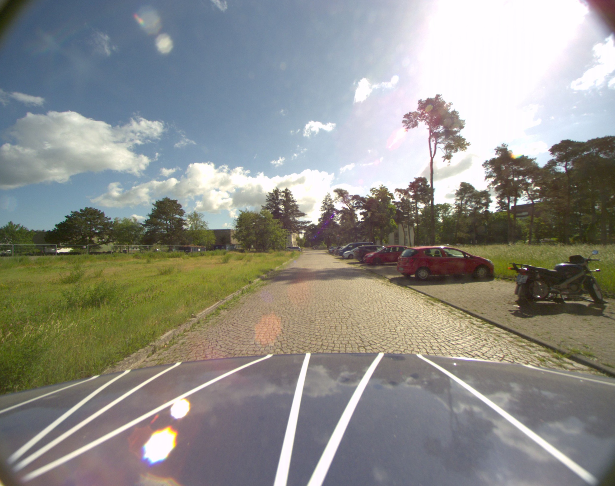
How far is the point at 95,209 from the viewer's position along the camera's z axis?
78532mm

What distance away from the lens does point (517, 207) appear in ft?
146

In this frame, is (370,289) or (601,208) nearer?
(370,289)

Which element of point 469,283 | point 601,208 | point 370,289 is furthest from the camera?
point 601,208

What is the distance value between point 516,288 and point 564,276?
47.6 inches

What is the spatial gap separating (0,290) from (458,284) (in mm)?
17926

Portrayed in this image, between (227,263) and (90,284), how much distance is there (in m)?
10.2

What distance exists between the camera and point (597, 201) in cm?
3922

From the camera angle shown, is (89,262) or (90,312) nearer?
(90,312)

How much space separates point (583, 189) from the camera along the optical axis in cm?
3658

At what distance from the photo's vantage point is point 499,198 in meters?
47.3

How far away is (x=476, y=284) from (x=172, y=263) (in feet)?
79.6

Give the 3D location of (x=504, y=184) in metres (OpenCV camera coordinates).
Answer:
(36.97, -11.38, 40.70)

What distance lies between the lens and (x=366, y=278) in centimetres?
1171

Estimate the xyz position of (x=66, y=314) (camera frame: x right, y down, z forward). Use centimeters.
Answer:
(-511, 145, 455)

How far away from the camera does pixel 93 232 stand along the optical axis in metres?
72.9

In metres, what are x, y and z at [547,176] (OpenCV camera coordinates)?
(43.25, -12.53, 39.14)

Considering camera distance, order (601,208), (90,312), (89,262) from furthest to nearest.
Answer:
(601,208), (89,262), (90,312)

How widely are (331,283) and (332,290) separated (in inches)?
67.0

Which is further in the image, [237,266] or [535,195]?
[535,195]

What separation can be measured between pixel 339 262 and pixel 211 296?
19067mm

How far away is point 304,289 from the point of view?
8.87 meters

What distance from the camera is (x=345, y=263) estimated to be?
2318cm
